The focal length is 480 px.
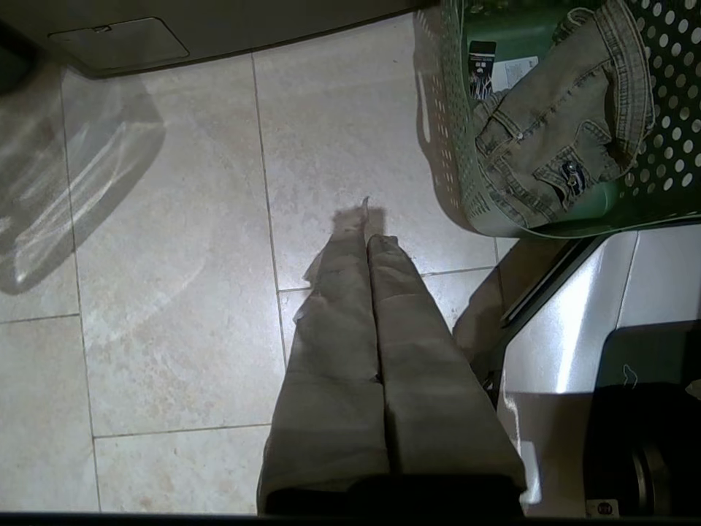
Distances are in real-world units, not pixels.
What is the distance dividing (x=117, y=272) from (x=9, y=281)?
0.195m

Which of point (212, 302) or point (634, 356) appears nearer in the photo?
point (634, 356)

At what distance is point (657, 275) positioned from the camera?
456 millimetres

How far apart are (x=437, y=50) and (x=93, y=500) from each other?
0.884 meters

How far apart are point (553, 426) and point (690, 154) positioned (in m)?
0.333

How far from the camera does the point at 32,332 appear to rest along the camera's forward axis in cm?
74.3

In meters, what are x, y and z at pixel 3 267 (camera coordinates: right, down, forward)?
(-0.580, 0.008, 0.751)

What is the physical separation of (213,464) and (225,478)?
0.091 ft

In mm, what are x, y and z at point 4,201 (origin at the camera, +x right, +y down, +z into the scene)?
(-581, -104, 756)

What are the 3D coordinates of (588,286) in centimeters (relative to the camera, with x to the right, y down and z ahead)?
(22.6, 2.3, 46.2)

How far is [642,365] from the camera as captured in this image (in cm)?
46.6

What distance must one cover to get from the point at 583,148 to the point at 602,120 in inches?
1.46

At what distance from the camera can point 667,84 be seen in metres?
0.561

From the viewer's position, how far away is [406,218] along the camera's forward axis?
0.716 meters

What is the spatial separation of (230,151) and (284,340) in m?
0.307

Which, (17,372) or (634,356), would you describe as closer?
(634,356)

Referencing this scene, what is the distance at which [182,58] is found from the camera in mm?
720

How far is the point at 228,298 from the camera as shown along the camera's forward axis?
0.727 meters

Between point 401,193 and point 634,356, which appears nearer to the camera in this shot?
point 634,356

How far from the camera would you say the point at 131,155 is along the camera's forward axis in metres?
0.746

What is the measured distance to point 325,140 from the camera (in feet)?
2.392
